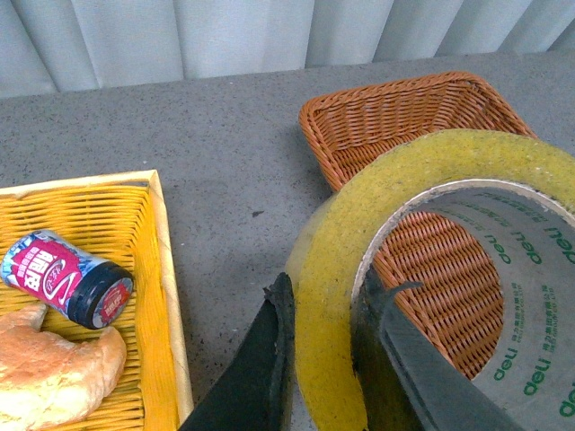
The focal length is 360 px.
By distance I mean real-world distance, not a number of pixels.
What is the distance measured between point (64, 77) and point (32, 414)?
360 millimetres

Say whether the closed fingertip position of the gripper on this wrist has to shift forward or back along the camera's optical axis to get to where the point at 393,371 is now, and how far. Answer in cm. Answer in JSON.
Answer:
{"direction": "back", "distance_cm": 3.3}

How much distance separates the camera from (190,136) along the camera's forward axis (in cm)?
41.2

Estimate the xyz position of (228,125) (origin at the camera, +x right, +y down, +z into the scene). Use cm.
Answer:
(-7.1, -11.6, 43.0)

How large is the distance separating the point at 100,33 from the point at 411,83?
1.109ft

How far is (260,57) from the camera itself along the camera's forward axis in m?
0.474

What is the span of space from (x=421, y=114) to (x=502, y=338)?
34.9cm

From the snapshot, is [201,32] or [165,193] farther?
[201,32]

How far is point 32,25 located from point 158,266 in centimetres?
29.7

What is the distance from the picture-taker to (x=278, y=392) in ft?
0.206

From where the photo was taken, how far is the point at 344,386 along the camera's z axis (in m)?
0.089

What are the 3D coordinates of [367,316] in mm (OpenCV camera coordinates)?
(19, 23, 86)

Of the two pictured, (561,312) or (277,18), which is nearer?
(561,312)

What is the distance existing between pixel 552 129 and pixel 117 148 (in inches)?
22.24

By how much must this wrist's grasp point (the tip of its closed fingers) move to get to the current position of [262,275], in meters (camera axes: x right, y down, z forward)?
(-0.033, 0.032, 0.231)

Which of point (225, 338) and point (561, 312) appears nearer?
point (561, 312)

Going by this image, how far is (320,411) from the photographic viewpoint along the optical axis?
0.088 m

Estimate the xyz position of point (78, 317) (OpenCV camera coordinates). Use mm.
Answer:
(-144, 66, 245)

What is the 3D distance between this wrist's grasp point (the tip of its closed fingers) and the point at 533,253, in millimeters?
78

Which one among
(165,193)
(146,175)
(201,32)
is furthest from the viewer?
(201,32)

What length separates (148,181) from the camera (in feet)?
0.960

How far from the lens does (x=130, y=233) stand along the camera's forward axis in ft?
1.016

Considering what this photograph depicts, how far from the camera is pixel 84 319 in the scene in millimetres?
245

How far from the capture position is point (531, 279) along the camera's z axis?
5.03 inches

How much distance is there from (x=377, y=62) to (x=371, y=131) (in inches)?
7.45

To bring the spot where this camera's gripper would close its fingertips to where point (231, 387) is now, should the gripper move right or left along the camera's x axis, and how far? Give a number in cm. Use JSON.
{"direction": "left", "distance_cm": 2.0}

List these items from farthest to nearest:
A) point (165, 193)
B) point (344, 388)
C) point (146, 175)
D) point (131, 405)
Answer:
point (165, 193)
point (146, 175)
point (131, 405)
point (344, 388)
